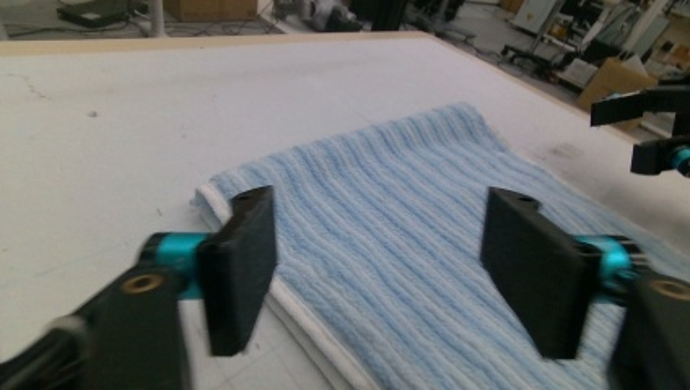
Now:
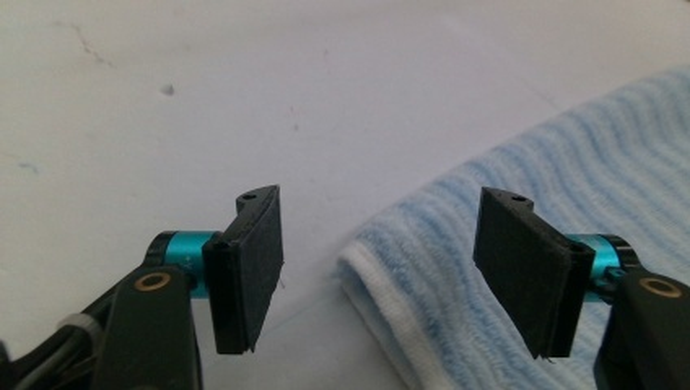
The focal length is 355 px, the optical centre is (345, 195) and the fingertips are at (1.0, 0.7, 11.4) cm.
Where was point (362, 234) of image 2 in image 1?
[212, 178]
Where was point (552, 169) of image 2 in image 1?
[350, 152]
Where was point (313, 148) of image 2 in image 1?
[194, 148]
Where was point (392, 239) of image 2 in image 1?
[228, 179]
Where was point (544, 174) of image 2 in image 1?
[343, 155]
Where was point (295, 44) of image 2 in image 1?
[192, 90]
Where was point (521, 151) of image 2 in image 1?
[328, 142]
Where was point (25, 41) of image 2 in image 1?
out of view
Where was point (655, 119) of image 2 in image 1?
[433, 130]
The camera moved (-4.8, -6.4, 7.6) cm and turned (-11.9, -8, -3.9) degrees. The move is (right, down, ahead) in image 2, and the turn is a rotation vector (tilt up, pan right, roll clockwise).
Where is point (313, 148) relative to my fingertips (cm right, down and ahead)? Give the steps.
Same point in image 1: (194, 148)
Lens distortion: small
With the camera's turn undone = (194, 148) rotated by (11.9, 8, 3.9) degrees = (249, 65)
Shift in y = 65 - 148 = -83 px
Pixels from centre = 65 - 195 = -130 px
Depth = (focal length * move down - pixels from centre * move ahead) / shift = (355 * (-6.4) - (-130) * 7.6) / (-83) = (-2272 - (-988)) / (-83) = -1284 / (-83) = 15.5 cm
Right of the camera = (x - centre x) * depth / focal length = (313 - 345) * 15.5 / 355 = -1.4 cm
Down from the camera = (y - centre y) * depth / focal length = (148 - 195) * 15.5 / 355 = -2.1 cm
From the fingertips = (right, down, depth) - fingertips = (-1.4, -2.1, 15.5) - (1.0, 0.7, 11.4) = (-2.4, -2.8, 4.1) cm
If I closed now, would that point be between the fingertips? no
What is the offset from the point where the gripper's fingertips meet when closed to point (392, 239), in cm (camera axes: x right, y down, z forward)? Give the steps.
Same point in image 1: (228, 179)
Lens distortion: small
With the camera's turn undone = (228, 179) rotated by (11.9, 8, 3.9) degrees = (282, 99)
Shift in y = 99 - 239 = -140 px
Pixels from centre = 99 - 195 = -96 px
Depth = (focal length * move down - pixels from centre * move ahead) / shift = (355 * (-6.4) - (-96) * 7.6) / (-140) = (-2272 - (-729.6)) / (-140) = -1542.4 / (-140) = 11.0 cm
Right of the camera = (x - centre x) * depth / focal length = (392 - 345) * 11.0 / 355 = 1.5 cm
Down from the camera = (y - centre y) * depth / focal length = (239 - 195) * 11.0 / 355 = 1.4 cm
From the fingertips = (right, down, depth) - fingertips = (1.5, 1.4, 11.0) - (1.0, 0.7, 11.4) = (0.5, 0.7, -0.4) cm
If I closed now, would that point be between the fingertips? yes
